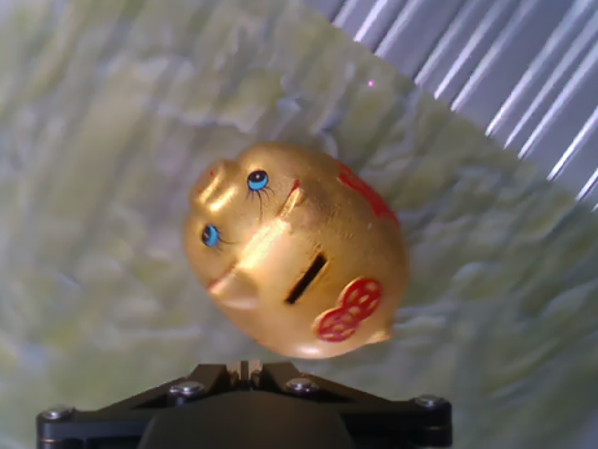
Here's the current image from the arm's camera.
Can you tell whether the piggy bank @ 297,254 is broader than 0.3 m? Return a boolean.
False
